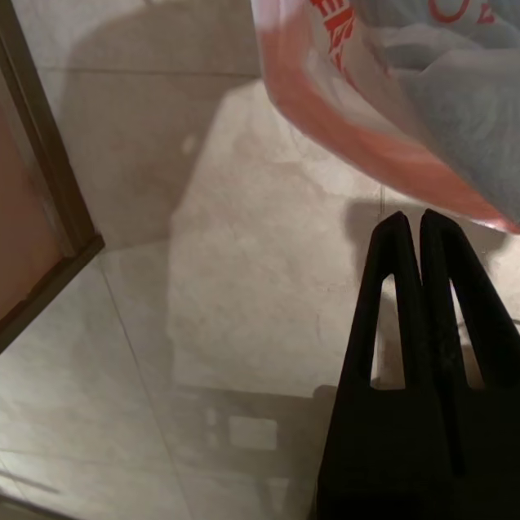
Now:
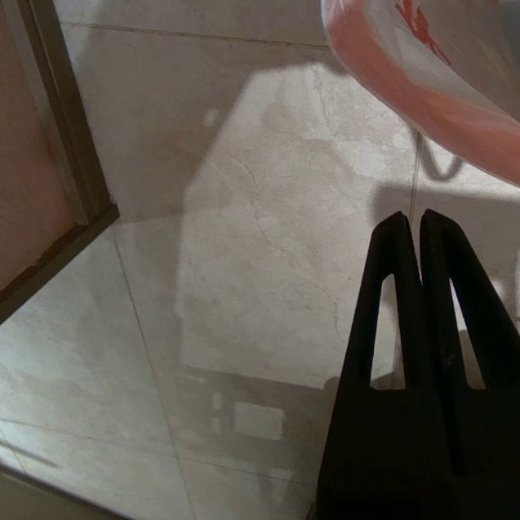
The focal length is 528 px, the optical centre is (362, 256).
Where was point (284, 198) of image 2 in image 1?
[261, 219]
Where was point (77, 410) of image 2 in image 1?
[75, 435]
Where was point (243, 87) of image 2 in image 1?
[214, 119]
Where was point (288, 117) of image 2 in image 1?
[259, 144]
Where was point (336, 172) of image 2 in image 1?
[308, 192]
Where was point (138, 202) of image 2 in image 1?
[121, 231]
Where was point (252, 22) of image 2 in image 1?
[218, 58]
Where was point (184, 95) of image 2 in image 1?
[158, 129]
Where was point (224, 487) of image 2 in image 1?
[224, 501]
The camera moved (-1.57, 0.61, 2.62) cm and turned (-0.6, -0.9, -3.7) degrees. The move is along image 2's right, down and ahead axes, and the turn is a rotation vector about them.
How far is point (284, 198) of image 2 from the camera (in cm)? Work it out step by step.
Same point in image 1: (261, 219)
Lens distortion: small
Without the rotation = (261, 219) rotated by (0.6, 0.9, 3.7) degrees = (272, 207)
Shift in x = 272 − 284 = -12 px
Pixels from centre = 272 − 362 = -90 px
Depth = (focal length × move right − pixels from centre × move ahead) ÷ shift = (528 × (-1.57) − (-90) × 2.62) ÷ (-12) = (-828.96 − (-235.8)) ÷ (-12) = -593.16 ÷ (-12) = 49.4 cm
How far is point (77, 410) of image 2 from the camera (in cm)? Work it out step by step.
Same point in image 1: (75, 435)
Lens distortion: small
Without the rotation = (75, 435) rotated by (0.6, 0.9, 3.7) degrees = (76, 409)
Shift in x = 76 − 77 = -1 px, too small to triangulate
Depth ≈ 77.5 cm
